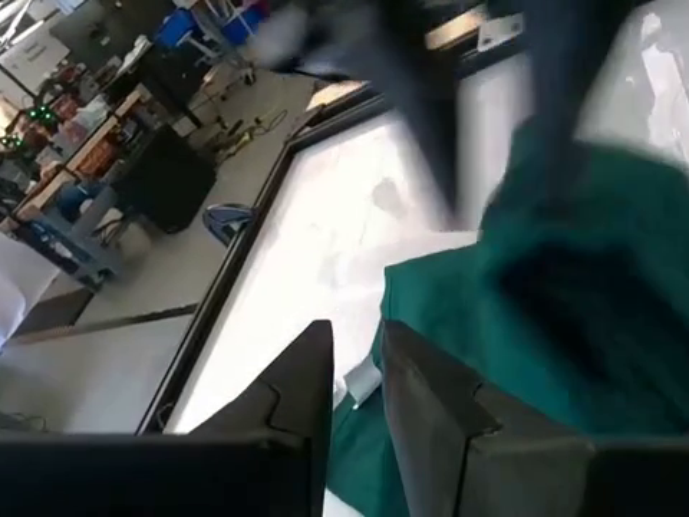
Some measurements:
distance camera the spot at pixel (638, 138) 0.339 meters
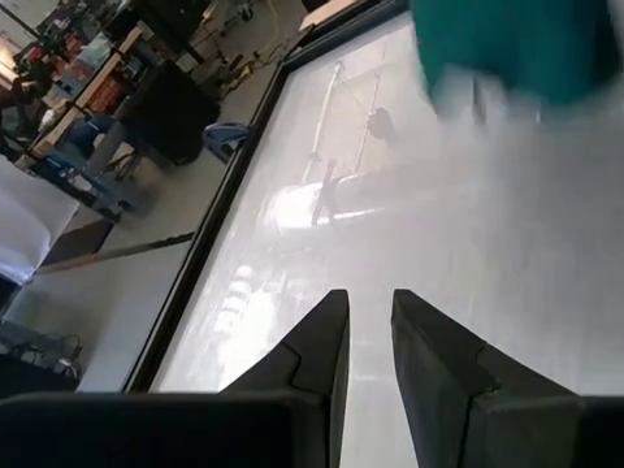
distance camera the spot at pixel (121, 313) 2.784 meters
